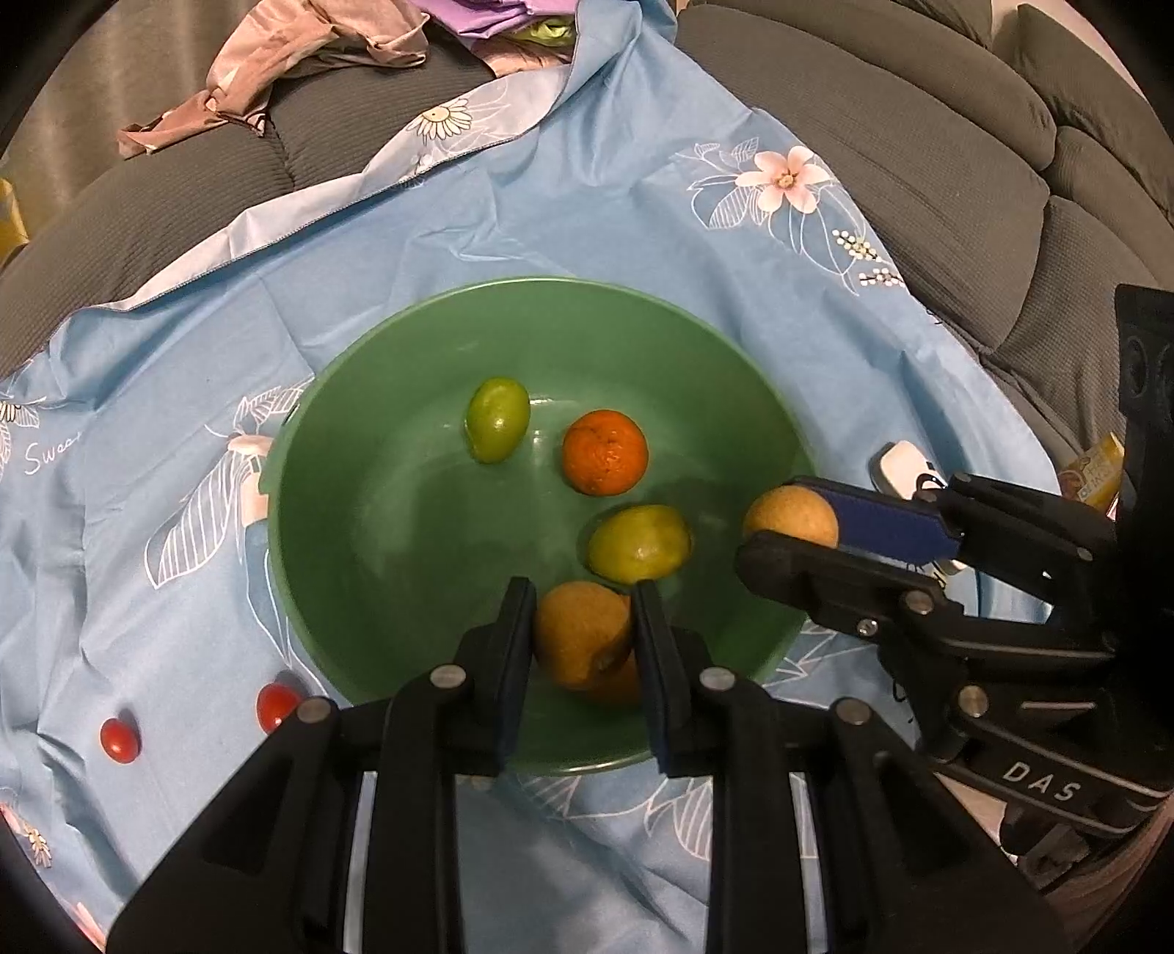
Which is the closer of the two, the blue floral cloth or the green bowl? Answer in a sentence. Of the blue floral cloth and the green bowl, the shallower in depth is the blue floral cloth.
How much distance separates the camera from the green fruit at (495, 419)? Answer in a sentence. The z-distance from the camera to the green fruit at (495, 419) is 219 mm.
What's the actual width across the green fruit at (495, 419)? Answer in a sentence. The estimated width of the green fruit at (495, 419) is 32 mm.
